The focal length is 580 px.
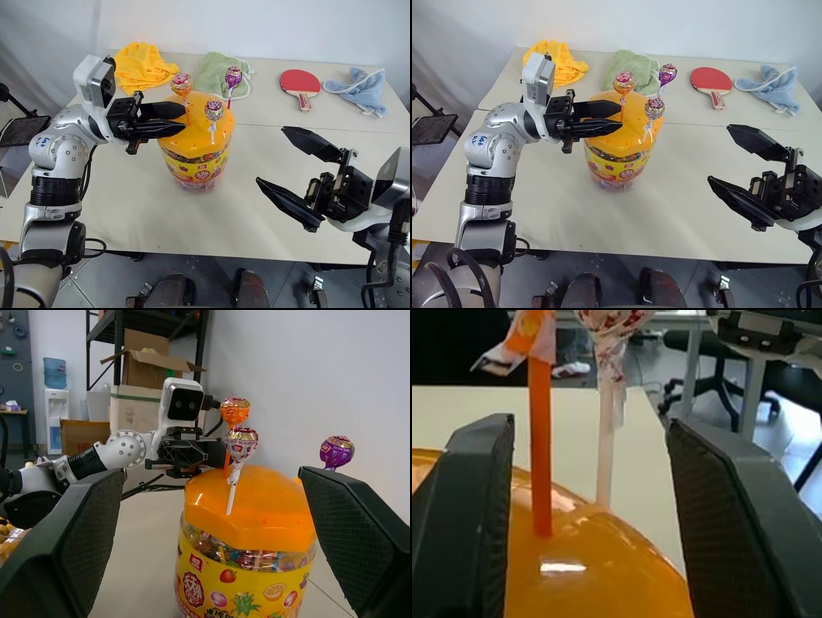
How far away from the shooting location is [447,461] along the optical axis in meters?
0.08

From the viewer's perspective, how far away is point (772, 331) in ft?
1.02

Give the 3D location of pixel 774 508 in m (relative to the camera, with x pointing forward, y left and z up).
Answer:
(0.074, -0.019, -0.005)

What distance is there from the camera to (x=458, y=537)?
0.224 feet

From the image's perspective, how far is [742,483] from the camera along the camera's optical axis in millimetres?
78

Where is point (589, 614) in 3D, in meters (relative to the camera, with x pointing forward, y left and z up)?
(0.109, 0.006, -0.027)

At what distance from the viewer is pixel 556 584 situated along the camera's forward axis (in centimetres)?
11.2

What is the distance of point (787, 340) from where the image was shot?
314 mm

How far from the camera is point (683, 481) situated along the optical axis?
0.11m

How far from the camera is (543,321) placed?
120 mm

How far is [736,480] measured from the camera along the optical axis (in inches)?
3.11
